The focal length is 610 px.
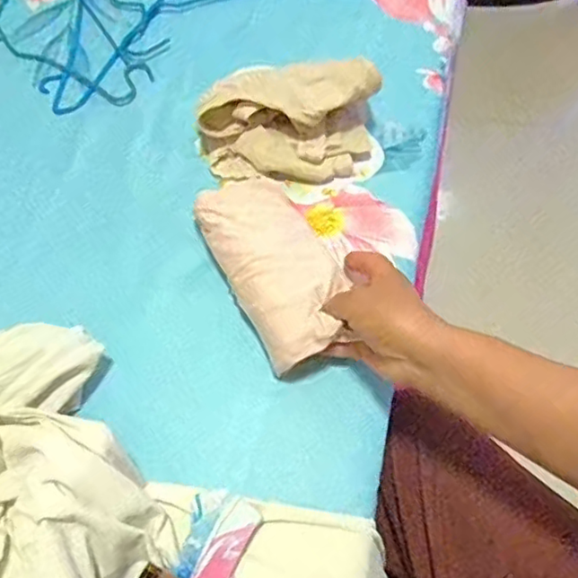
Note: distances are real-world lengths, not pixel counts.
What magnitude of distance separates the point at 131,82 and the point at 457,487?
0.526m

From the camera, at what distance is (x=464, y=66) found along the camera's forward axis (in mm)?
1592

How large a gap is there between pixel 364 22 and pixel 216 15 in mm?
174

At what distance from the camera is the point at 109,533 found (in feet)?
1.242

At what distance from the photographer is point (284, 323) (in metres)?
0.471

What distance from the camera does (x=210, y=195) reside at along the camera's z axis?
1.767ft

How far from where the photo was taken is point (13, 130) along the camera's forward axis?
660 millimetres

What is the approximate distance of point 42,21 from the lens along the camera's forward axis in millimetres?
747

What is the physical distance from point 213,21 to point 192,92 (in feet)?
0.406

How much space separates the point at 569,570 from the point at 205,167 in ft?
1.509

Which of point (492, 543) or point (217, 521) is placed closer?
point (217, 521)

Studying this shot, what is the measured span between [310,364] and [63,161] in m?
0.339

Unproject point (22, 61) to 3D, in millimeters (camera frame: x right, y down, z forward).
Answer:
(-305, -260, 713)

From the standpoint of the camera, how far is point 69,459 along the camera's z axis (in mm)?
383

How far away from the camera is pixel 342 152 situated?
591mm

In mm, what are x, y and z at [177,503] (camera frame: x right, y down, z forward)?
(-81, 155, 438)

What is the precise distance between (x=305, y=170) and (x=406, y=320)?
221mm

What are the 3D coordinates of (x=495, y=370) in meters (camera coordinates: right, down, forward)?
(0.130, 0.051, 0.386)

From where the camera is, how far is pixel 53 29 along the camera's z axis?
2.419 ft

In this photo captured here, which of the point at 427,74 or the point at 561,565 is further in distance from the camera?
the point at 427,74

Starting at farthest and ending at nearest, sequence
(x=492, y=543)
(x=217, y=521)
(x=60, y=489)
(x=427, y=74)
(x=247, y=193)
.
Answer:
(x=427, y=74), (x=247, y=193), (x=492, y=543), (x=217, y=521), (x=60, y=489)

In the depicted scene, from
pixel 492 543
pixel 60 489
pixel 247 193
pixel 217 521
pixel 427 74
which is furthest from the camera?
pixel 427 74

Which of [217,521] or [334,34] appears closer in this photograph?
[217,521]
